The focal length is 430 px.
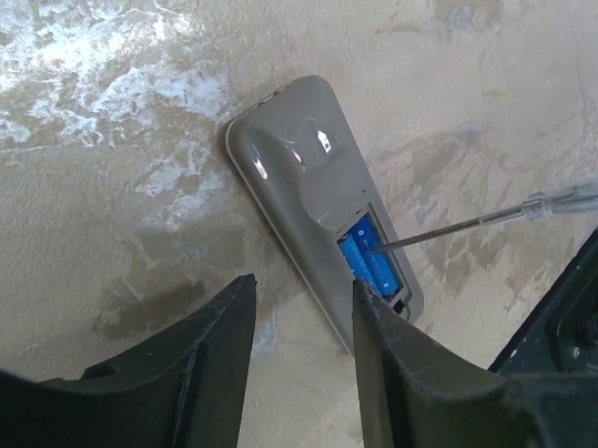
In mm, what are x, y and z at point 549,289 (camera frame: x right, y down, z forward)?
(211, 55, 349)

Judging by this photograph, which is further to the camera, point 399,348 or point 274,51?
point 274,51

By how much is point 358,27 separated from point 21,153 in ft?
0.470

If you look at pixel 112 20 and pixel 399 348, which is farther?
pixel 112 20

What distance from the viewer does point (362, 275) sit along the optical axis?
0.186 m

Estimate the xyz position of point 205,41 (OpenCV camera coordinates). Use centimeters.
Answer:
(-3.3, -6.5, 15.5)

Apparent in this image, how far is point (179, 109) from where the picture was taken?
0.152 m

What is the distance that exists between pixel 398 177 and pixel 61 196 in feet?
0.497

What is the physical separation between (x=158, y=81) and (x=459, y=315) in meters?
0.220

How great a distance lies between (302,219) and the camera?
0.164 meters

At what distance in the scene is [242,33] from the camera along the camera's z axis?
0.533ft

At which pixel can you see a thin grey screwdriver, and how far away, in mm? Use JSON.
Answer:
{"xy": [541, 205], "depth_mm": 132}

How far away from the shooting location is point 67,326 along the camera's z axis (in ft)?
0.463

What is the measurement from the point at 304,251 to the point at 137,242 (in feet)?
0.196

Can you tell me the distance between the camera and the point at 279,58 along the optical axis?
0.172 metres

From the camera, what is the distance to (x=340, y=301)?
0.185 m

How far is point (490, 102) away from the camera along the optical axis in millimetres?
262

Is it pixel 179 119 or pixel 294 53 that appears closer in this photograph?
pixel 179 119
